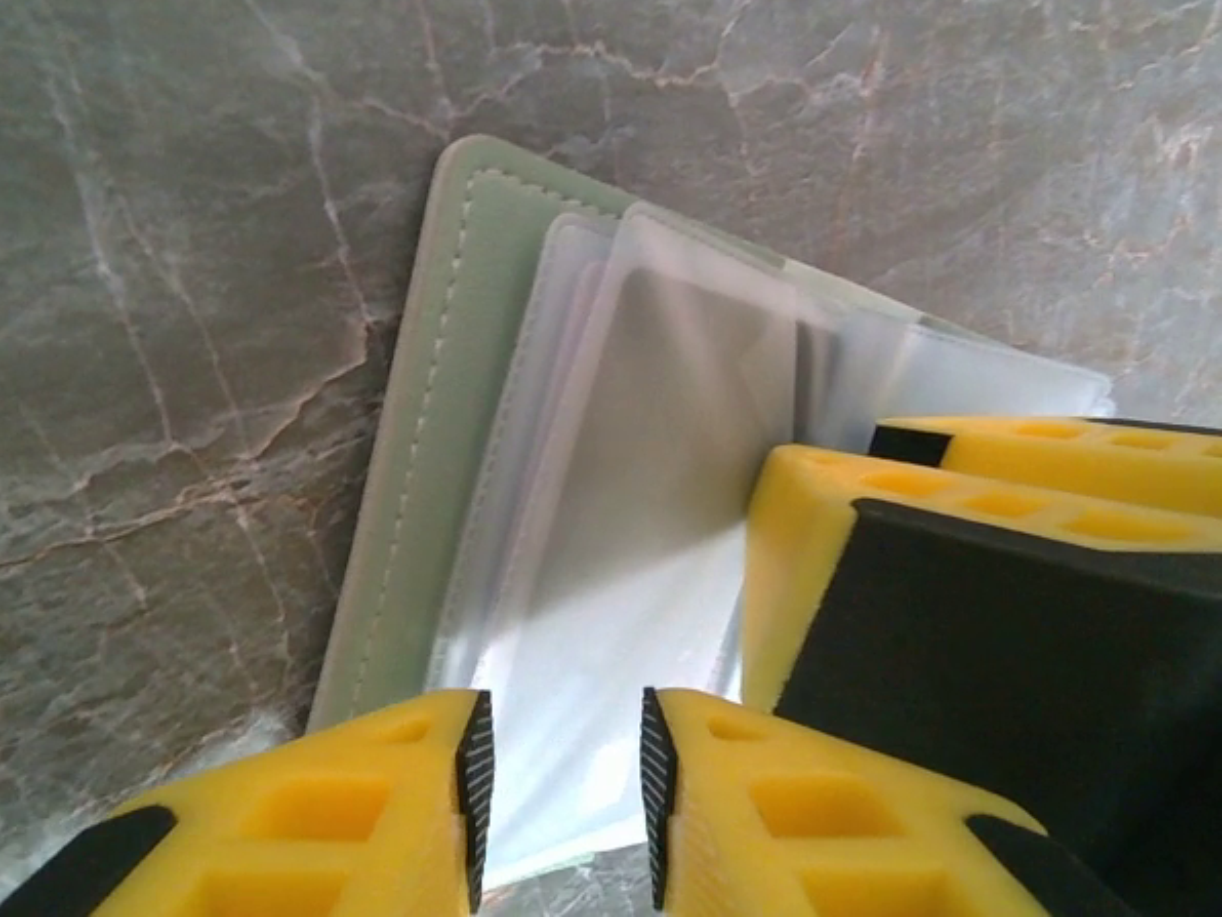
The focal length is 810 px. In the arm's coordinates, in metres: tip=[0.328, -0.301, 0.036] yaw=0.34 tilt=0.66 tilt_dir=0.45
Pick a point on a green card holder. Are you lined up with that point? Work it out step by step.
Green card holder: pixel (419, 446)
Where the gripper would land if lowered vertically: (478, 644)
Offset right in the picture: about -0.005 m
Offset up in the picture: about 0.030 m
Picture right, in the arm's axes = (cos(yaw), sin(yaw)) = (cos(0.34), sin(0.34)) = (0.943, 0.333)
Picture up, in the arm's axes = (-sin(yaw), cos(yaw)) = (-0.333, 0.943)
Move = offset right * picture right + offset up * picture up = -0.005 * (0.943, 0.333) + 0.030 * (-0.333, 0.943) = (-0.015, 0.027) m
New position = tip + move = (0.328, -0.301) + (-0.015, 0.027) = (0.313, -0.274) m
Distance to move = sqrt((-0.015)^2 + 0.027^2) = 0.031 m
Lined up (within 0.02 m)? 0.031 >= 0.02, so no
